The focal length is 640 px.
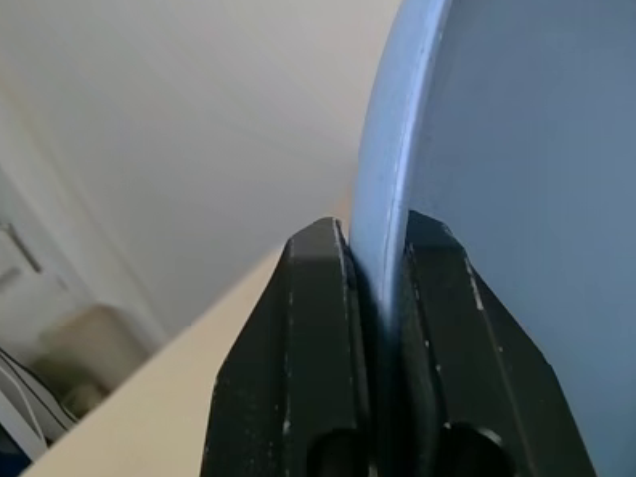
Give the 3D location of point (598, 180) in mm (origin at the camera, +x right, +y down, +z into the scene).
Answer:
(69, -14, 158)

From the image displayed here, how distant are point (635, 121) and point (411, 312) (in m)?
0.127

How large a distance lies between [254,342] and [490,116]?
0.260ft

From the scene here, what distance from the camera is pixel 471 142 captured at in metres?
0.122

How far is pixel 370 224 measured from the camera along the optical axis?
79mm

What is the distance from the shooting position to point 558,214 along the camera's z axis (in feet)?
0.479

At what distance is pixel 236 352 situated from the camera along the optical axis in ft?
0.224

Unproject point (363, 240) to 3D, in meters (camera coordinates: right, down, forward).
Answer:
(0.006, 0.000, 0.080)

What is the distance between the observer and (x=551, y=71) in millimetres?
141

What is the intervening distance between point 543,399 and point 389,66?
0.048 meters

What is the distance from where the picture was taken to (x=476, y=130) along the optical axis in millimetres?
123

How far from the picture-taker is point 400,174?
2.96 inches

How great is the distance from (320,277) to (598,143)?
11.2 cm

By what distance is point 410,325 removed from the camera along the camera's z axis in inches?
2.80

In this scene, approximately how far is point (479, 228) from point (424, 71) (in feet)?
0.175

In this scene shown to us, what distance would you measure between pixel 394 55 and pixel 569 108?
7.6cm

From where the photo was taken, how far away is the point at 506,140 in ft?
0.429

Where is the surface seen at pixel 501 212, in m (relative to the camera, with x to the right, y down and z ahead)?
(0.037, -0.005, 0.129)
